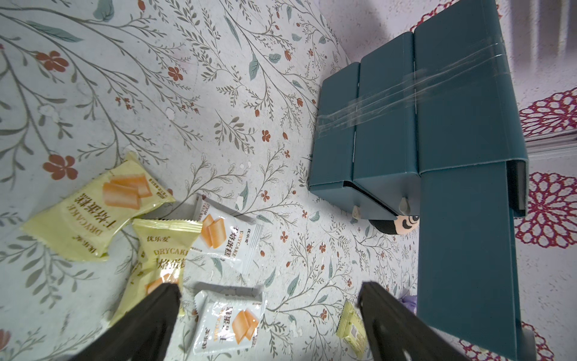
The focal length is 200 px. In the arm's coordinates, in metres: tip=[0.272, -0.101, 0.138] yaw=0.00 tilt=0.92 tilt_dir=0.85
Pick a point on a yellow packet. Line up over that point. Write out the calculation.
Yellow packet: pixel (77, 227)
Spot straight below the gripper: (183, 253)
Offset right in the image ~ -0.076 m
Offset up in the image ~ 0.027 m
Image right, in the arm's axes = (cos(yaw), sin(yaw)) = (cos(0.00), sin(0.00)) = (1.000, 0.000)
Image up, in the arm's axes = (-sin(yaw), cos(yaw)) = (0.000, 1.000)
Move = offset right * image right + offset up * image up = -0.076 * (1.000, 0.000) + 0.027 * (0.000, 1.000) = (-0.076, 0.027) m
New position = tip + move = (0.272, -0.101) + (-0.076, 0.027) = (0.196, -0.074) m
Length of the move = sqrt((-0.076)**2 + 0.027**2) = 0.081 m
Lined up to begin with (within 0.02 m)? 0.081 >= 0.02, so no
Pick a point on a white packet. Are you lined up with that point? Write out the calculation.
White packet: pixel (231, 315)
Spot straight below the gripper: (183, 253)
Offset right in the image ~ 0.046 m
Offset up in the image ~ -0.058 m
Image right, in the arm's axes = (cos(yaw), sin(yaw)) = (cos(0.00), sin(0.00)) = (1.000, 0.000)
Image up, in the arm's axes = (-sin(yaw), cos(yaw)) = (0.000, 1.000)
Move = offset right * image right + offset up * image up = 0.046 * (1.000, 0.000) + (-0.058) * (0.000, 1.000) = (0.046, -0.058) m
New position = tip + move = (0.272, -0.101) + (0.046, -0.058) = (0.318, -0.159) m
Length of the move = sqrt(0.046**2 + (-0.058)**2) = 0.074 m
Lined up (within 0.02 m)? 0.074 >= 0.02, so no
